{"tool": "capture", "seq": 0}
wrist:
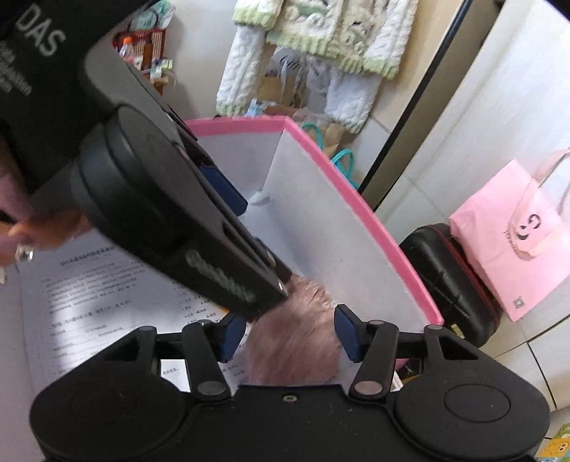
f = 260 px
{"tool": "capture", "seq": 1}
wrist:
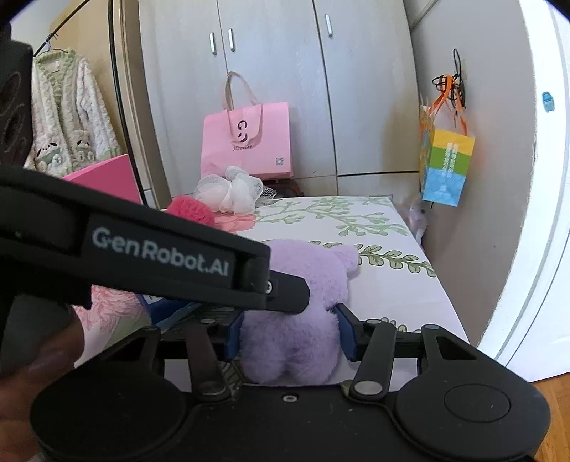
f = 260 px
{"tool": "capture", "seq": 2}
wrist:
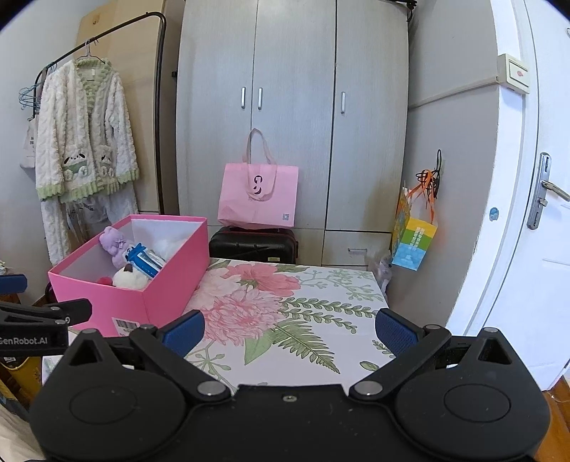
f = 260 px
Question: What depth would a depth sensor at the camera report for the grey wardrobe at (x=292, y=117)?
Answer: about 103.1 cm

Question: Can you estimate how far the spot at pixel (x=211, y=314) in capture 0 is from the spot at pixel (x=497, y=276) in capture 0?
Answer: about 61.7 cm

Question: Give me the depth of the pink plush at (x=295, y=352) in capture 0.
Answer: about 17.5 cm

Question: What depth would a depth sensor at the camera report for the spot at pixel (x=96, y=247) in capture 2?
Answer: about 41.8 cm

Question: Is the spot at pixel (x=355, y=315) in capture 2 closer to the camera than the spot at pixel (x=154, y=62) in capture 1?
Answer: yes

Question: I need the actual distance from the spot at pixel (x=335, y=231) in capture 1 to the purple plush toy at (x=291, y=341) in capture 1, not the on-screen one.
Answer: about 16.9 cm

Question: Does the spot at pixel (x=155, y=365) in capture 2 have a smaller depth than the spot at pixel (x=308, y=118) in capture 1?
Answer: yes

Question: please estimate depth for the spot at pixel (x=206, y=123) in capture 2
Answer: about 103.1 cm

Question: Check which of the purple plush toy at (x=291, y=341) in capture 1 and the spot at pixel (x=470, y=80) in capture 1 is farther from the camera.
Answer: the spot at pixel (x=470, y=80) in capture 1

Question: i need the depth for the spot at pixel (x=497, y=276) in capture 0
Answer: about 48.2 cm

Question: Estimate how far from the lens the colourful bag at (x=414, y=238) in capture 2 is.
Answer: about 80.7 cm

